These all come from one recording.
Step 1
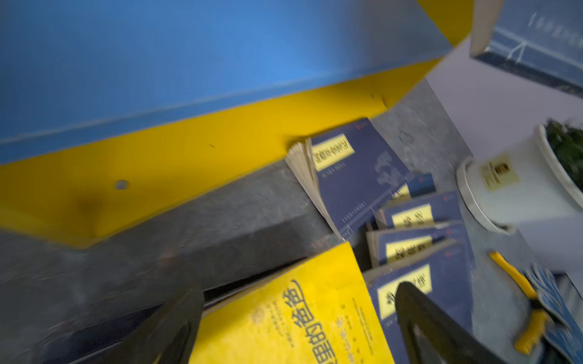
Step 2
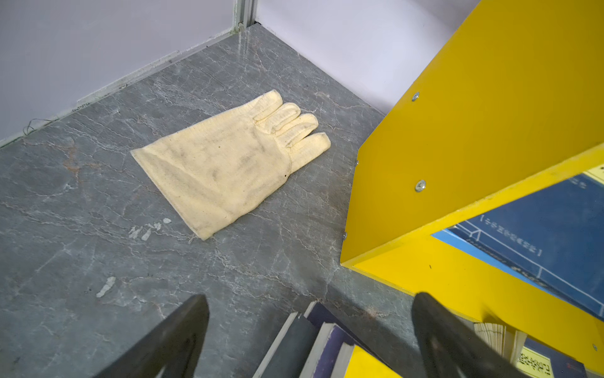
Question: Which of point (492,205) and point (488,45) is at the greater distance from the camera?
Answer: point (488,45)

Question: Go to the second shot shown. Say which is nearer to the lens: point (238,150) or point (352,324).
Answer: point (352,324)

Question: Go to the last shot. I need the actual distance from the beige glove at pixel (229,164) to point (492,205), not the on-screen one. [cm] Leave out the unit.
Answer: 26.3

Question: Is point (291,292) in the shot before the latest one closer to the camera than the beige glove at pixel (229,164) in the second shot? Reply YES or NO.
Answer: YES

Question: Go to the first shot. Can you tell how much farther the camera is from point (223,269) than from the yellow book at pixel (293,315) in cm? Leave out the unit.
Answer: 4.8

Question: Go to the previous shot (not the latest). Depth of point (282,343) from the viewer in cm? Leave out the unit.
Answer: 15.2

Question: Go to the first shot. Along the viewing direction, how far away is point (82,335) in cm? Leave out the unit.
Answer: 14.3

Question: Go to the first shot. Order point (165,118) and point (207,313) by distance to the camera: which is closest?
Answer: point (165,118)

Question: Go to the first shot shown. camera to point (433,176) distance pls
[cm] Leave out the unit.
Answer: 42.1

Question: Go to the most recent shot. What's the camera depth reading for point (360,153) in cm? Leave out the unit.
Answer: 36.7

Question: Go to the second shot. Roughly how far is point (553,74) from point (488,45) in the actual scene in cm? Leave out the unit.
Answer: 7.8

